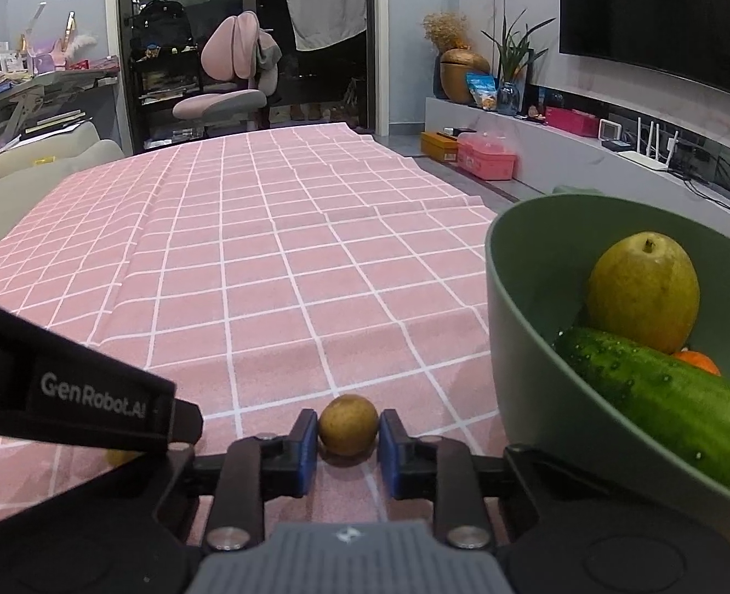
the pear depth value:
0.15 m
cucumber (x, y):
<684, 407>
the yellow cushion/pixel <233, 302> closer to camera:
not in view
